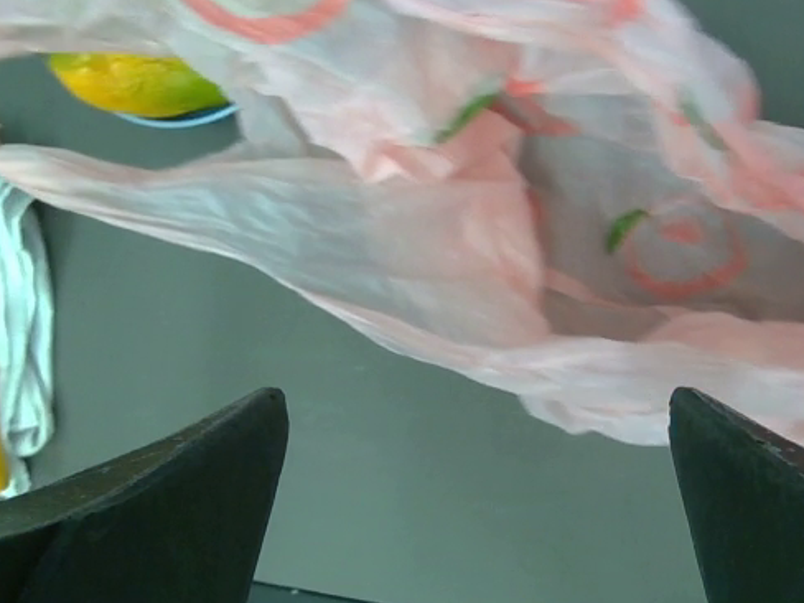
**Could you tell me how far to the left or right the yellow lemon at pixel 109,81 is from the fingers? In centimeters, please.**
Left 19.6 cm

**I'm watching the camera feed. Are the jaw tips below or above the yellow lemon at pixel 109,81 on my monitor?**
Below

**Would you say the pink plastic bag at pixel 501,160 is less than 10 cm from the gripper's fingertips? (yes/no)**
No

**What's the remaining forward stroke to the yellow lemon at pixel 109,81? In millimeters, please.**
229 mm

